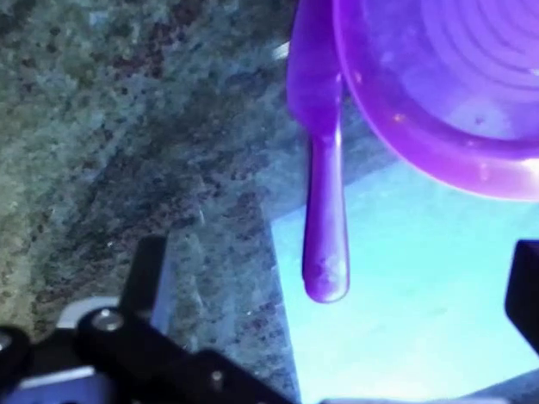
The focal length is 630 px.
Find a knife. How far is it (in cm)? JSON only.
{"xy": [325, 133], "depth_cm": 26.5}
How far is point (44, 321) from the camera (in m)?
0.320
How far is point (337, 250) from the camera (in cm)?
29.7
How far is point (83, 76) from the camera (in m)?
0.250
